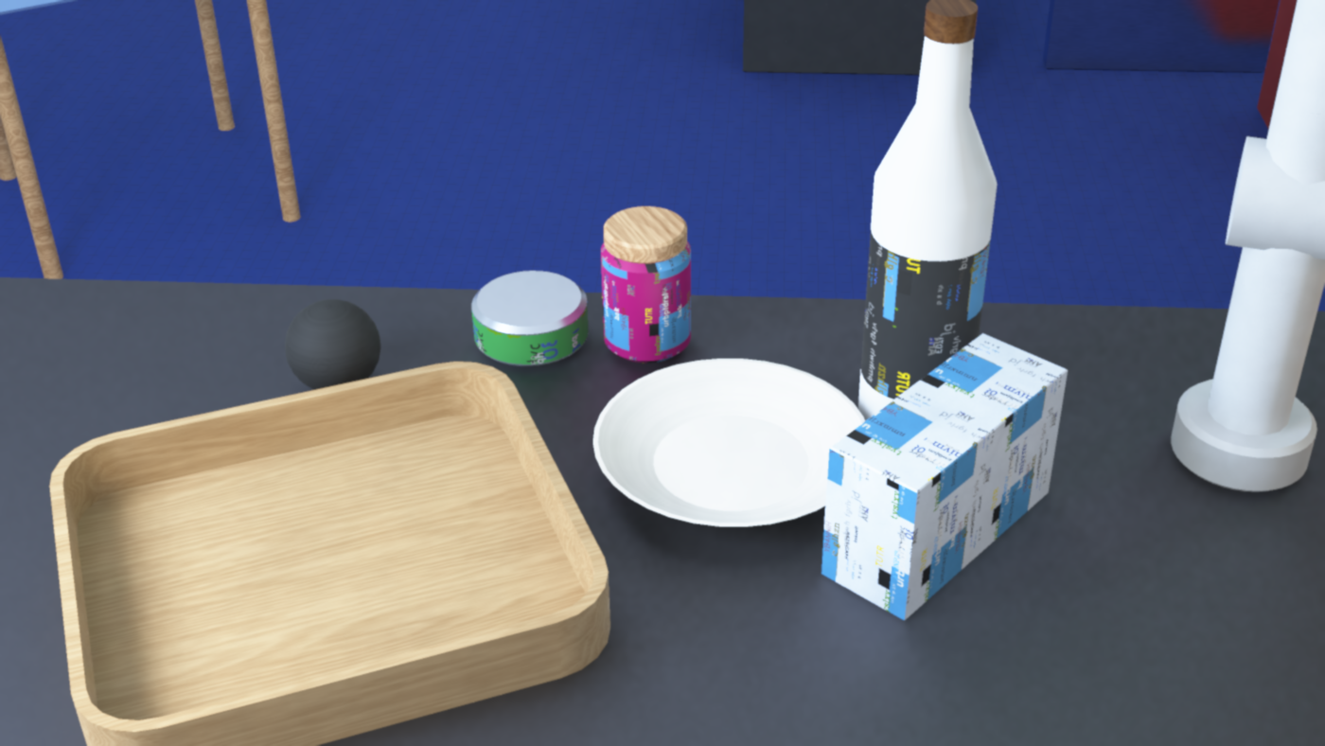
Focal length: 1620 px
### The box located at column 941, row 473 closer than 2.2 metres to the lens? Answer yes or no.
yes

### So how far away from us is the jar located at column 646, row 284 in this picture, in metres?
1.139

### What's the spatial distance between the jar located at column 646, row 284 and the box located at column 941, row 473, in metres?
0.303

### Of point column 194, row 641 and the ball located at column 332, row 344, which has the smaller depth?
point column 194, row 641

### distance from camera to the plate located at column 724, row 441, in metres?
1.099

